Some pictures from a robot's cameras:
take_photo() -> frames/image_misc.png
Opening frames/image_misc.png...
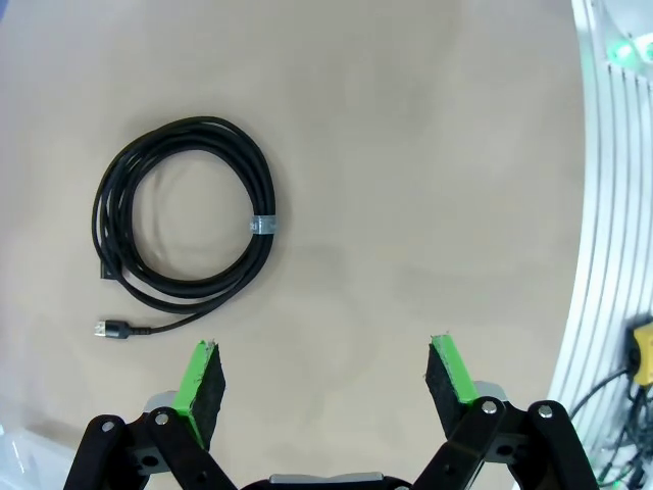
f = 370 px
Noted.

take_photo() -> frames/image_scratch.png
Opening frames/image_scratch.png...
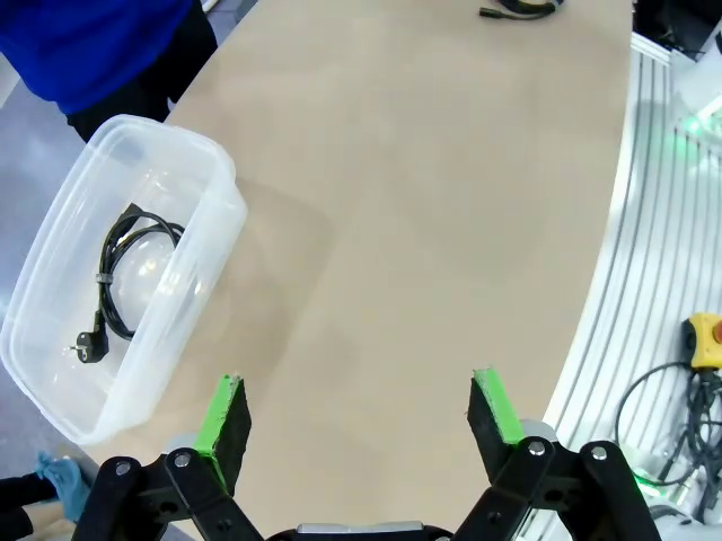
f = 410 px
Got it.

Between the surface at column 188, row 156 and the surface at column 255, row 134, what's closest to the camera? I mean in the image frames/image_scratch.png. The surface at column 188, row 156, it seems.
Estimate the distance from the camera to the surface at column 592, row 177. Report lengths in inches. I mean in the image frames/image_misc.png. Looks like 14.9 inches.
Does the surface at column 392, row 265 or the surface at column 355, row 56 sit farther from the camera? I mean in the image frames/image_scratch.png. The more distant is the surface at column 355, row 56.
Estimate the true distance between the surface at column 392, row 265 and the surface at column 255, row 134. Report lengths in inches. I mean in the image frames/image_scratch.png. Around 9.7 inches, point to point.
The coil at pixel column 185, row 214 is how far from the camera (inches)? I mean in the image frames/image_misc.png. That's 10.1 inches.
